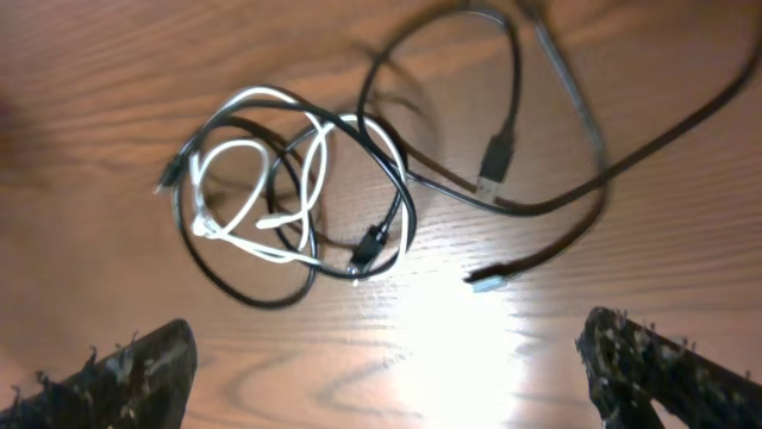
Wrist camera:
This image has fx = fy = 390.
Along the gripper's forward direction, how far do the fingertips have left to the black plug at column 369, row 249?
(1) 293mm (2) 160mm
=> (2) 160mm
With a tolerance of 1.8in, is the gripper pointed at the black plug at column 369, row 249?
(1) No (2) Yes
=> (1) No
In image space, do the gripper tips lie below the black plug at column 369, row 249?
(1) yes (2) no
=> (1) yes
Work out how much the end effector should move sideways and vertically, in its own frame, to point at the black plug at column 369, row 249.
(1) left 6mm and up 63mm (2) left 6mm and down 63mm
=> (2) left 6mm and down 63mm
